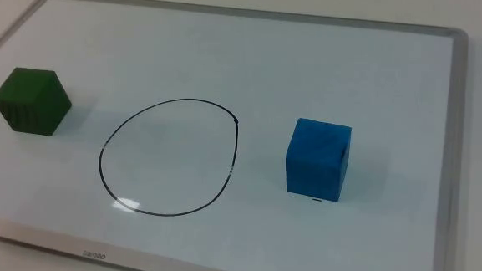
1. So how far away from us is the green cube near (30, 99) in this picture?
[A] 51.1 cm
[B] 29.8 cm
[A] 51.1 cm
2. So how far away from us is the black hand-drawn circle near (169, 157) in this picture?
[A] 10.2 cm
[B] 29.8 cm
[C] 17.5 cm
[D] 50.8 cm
[D] 50.8 cm
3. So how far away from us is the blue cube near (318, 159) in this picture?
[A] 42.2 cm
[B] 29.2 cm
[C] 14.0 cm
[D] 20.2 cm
[A] 42.2 cm
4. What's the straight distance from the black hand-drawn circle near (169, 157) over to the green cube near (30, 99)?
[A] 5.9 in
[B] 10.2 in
[A] 5.9 in
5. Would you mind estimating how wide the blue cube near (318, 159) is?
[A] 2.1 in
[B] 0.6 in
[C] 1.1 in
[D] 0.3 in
[A] 2.1 in
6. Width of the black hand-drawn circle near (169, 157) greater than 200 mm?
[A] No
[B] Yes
[A] No
